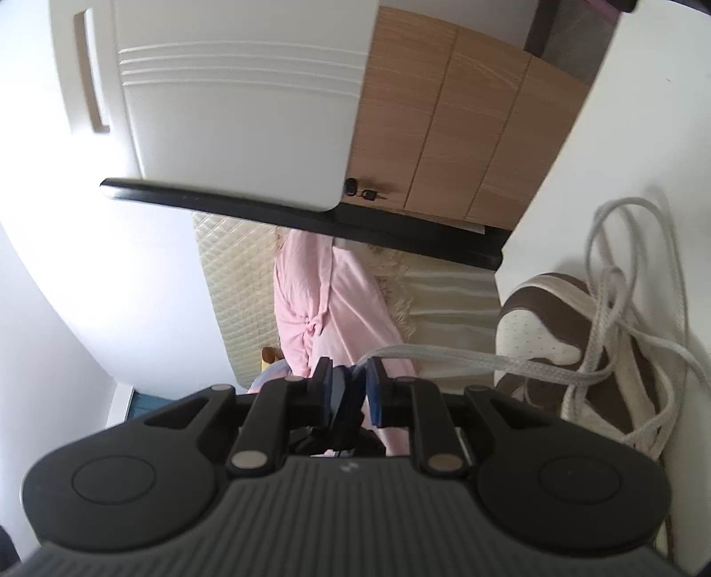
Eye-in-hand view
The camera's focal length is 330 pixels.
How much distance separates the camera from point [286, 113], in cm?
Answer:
25.2 centimeters
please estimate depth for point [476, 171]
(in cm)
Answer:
60.8 centimeters
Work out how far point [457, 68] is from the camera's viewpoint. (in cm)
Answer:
45.0 centimeters
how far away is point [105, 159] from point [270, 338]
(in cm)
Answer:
141.3 centimeters
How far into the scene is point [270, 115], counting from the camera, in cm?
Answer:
25.4 centimeters
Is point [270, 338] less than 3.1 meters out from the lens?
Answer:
Yes
